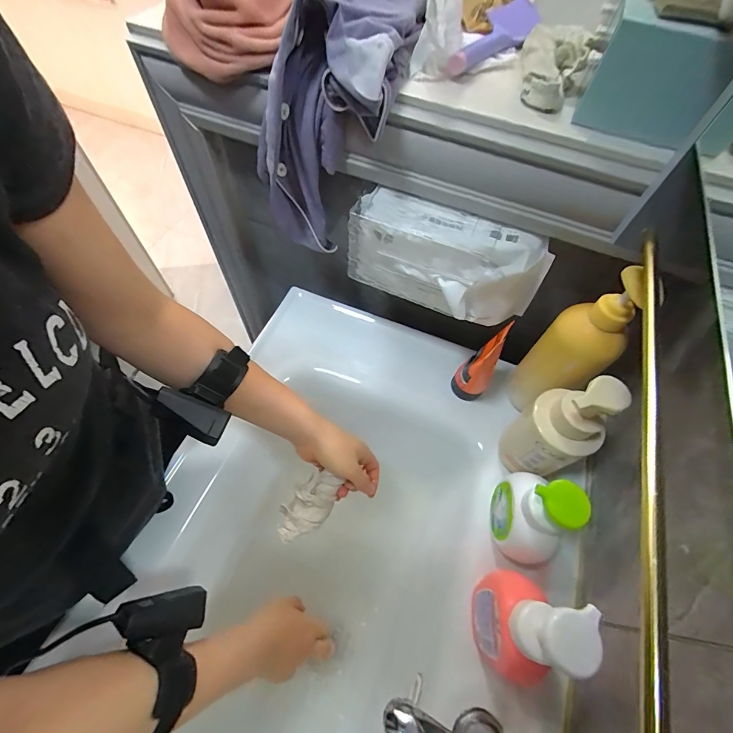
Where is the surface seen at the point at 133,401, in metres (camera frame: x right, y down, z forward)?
(-0.256, 0.038, 0.395)

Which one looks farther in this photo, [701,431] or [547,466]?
[547,466]

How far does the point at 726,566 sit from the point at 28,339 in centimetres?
46.9

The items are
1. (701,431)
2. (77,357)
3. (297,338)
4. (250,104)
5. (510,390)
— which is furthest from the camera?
(297,338)

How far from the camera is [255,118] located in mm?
427

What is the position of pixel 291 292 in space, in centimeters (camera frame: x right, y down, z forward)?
(-13.0, -12.9, 62.4)

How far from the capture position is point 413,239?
415mm

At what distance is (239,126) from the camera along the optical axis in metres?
0.444

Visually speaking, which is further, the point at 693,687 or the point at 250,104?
the point at 250,104

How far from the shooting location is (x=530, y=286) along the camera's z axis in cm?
44.5

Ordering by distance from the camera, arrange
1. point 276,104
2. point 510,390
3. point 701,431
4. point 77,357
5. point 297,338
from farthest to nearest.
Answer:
point 297,338
point 510,390
point 276,104
point 701,431
point 77,357

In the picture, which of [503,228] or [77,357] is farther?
[503,228]

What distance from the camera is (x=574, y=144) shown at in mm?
345

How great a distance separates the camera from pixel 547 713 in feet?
1.106

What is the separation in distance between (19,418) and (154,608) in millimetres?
224

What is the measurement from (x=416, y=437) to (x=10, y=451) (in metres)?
0.459

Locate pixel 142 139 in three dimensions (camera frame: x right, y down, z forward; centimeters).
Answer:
(-118.5, -120.1, 190.5)

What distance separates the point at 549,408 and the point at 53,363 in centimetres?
43.0

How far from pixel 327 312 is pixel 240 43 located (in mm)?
349

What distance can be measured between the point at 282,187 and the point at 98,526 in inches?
16.76

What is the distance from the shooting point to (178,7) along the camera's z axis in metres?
0.373

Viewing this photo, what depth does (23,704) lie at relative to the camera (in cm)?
22.5

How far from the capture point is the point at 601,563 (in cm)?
38.8
